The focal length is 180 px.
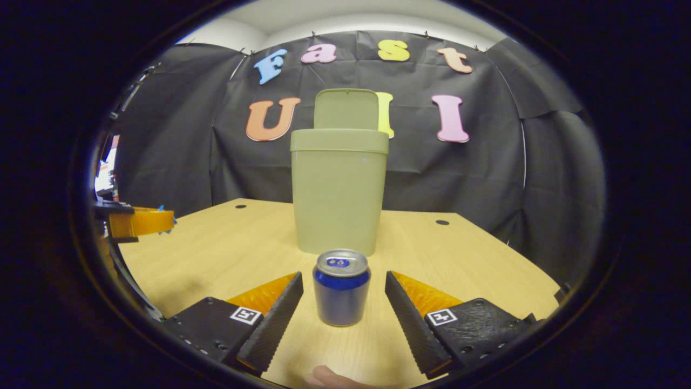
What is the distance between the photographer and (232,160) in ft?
2.697

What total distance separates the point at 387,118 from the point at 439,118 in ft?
0.861

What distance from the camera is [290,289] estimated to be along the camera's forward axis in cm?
11.5

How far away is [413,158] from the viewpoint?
2.420ft

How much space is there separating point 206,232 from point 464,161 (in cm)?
110.2

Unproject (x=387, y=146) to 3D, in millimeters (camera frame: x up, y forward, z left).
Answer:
(122, 323, -80)

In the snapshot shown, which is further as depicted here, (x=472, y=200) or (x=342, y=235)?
(x=472, y=200)

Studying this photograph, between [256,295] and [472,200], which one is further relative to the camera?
[472,200]

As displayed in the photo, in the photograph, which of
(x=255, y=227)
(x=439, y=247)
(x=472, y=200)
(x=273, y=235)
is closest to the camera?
(x=439, y=247)

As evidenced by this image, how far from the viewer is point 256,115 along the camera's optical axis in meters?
0.776

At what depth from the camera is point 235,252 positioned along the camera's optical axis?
33.7cm

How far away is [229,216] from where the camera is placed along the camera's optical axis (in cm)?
57.0

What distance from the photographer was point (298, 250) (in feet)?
1.258

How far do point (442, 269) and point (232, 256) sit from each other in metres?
0.473

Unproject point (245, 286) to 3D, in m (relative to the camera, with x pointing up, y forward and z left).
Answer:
(-0.171, 0.227, 0.179)

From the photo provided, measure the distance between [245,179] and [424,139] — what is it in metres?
0.965

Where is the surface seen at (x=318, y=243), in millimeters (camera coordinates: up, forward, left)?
(-113, 378, 66)

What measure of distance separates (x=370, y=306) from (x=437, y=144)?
2.540ft

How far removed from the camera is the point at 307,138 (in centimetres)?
30.6

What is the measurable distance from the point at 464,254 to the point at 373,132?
402 millimetres

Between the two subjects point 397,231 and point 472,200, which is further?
point 472,200

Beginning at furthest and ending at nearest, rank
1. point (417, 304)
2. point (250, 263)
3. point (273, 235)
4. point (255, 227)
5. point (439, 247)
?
point (255, 227)
point (273, 235)
point (439, 247)
point (250, 263)
point (417, 304)

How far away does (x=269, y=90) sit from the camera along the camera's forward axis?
2.479 feet
